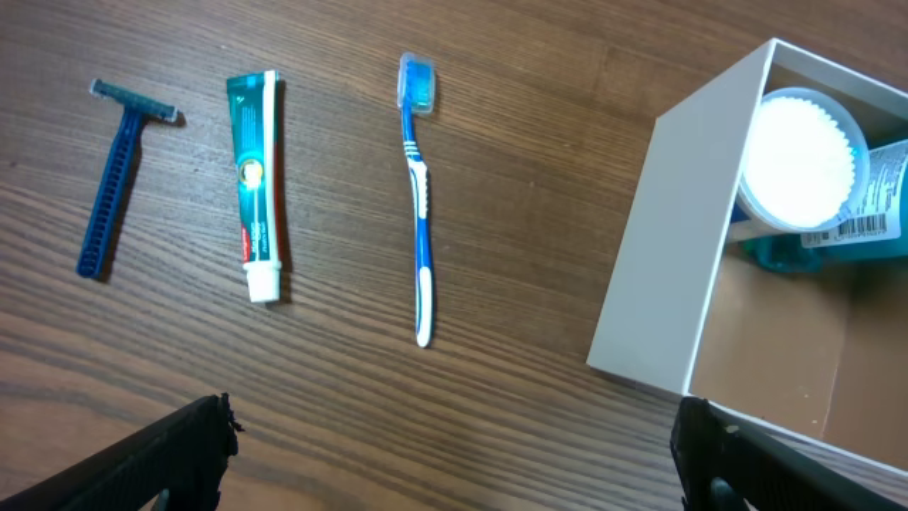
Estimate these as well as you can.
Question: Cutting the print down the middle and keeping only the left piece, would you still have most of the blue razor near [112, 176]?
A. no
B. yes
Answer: B.

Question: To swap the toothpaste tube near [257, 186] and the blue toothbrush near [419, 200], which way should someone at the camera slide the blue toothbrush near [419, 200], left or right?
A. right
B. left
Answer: B.

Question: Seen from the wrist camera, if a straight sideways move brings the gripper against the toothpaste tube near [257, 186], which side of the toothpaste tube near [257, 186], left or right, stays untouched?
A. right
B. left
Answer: B.

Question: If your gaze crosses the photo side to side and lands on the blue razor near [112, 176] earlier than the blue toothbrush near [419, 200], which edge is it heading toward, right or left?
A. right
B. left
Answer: A.

